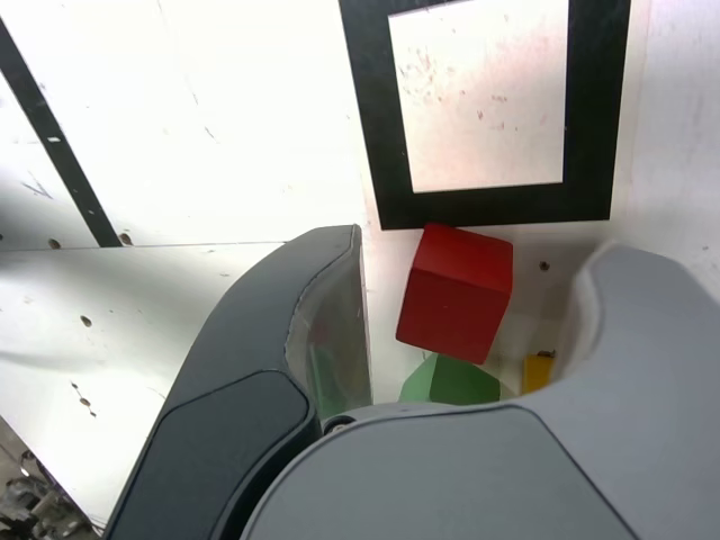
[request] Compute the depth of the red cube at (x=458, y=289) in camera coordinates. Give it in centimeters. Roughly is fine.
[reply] 17 centimeters
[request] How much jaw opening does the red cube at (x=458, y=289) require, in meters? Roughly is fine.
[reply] 0.04 meters
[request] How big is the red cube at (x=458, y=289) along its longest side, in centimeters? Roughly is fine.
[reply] 5 centimeters
